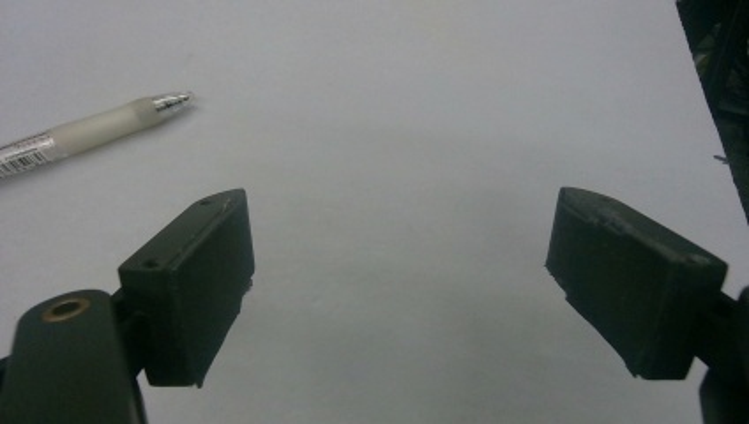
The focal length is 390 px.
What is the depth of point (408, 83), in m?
0.177
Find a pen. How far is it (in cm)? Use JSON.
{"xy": [87, 133], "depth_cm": 15.2}
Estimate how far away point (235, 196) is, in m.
0.093
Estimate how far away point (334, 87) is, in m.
0.176
